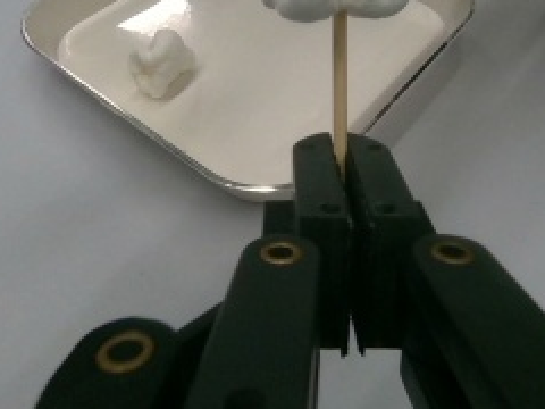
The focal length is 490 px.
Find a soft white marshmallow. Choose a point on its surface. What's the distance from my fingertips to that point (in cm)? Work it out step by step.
Where the fingertips would meet: pixel (326, 178), depth ~ 11.4 cm
Soft white marshmallow: pixel (162, 60), depth ~ 18.4 cm
Ahead = object depth - fingertip depth = 18.4 - 11.4 = 7.0 cm
Right of the fingertips ~ -5.5 cm
Down from the fingertips ~ -3.9 cm
Distance = sqrt(ahead**2 + right**2 + down**2) = sqrt(7.0**2 + (-5.5)**2 + (-3.9)**2) = 9.7 cm
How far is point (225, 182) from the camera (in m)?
0.151
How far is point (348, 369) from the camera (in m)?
0.135
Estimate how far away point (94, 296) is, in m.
0.147
